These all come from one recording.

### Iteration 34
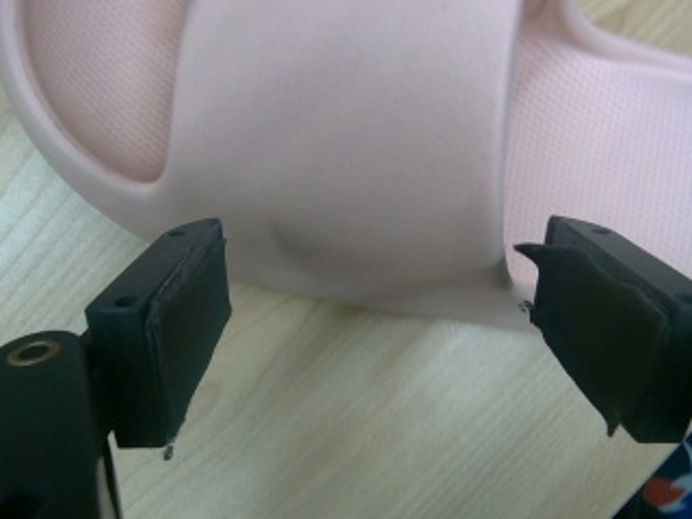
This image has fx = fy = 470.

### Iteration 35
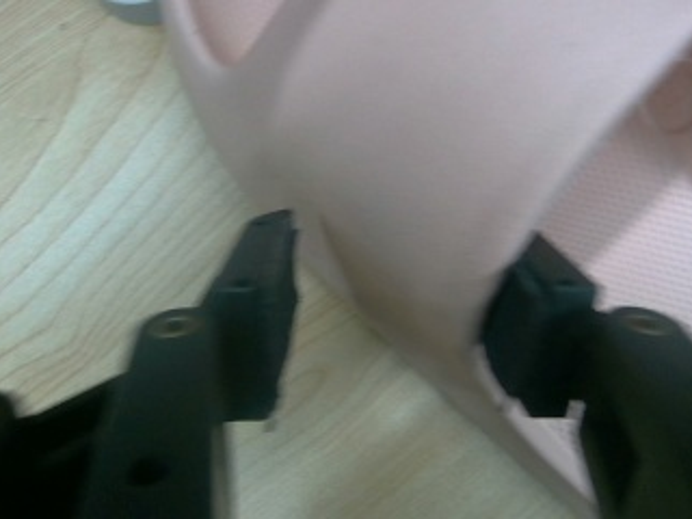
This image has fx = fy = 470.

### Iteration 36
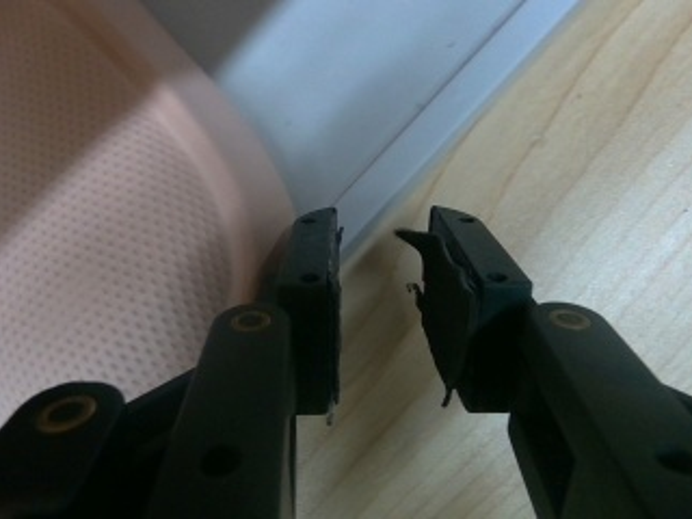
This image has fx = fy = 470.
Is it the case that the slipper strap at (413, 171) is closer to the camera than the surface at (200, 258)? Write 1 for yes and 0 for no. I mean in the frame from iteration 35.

1

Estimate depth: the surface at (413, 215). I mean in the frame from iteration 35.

8.8 cm

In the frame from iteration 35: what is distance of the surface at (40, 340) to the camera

15.1 cm

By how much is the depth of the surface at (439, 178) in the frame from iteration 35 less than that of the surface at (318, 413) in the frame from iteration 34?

7.0 cm

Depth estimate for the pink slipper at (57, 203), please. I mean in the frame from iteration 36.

10.8 cm

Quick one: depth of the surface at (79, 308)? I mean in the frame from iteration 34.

15.2 cm

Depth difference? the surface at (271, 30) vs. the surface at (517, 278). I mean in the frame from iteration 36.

4.7 cm

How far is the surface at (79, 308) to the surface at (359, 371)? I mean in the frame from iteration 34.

9.3 cm

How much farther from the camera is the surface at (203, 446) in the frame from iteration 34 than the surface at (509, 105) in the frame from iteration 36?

3.0 cm

